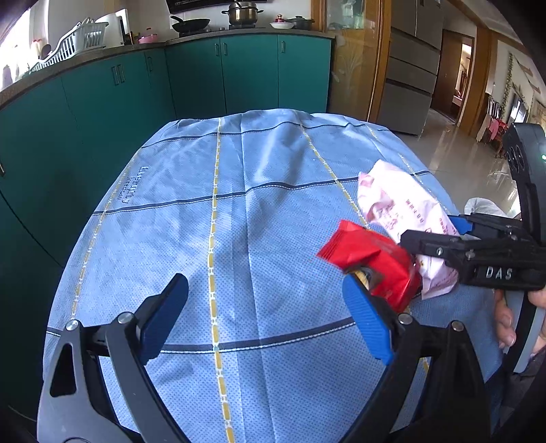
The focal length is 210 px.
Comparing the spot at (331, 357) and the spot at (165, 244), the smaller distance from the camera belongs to the spot at (331, 357).
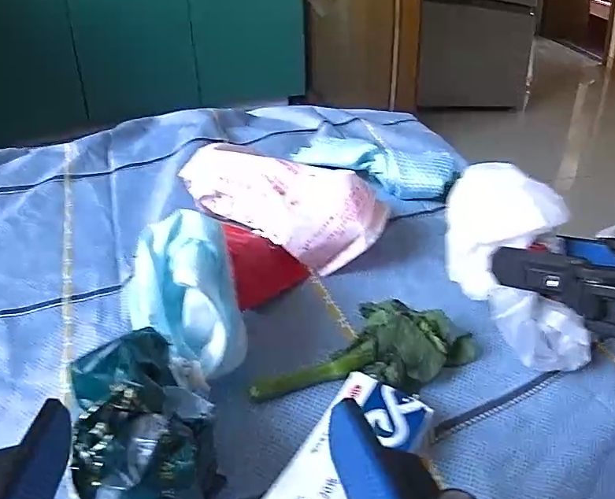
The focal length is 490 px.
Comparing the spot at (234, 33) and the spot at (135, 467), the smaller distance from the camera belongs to the spot at (135, 467).
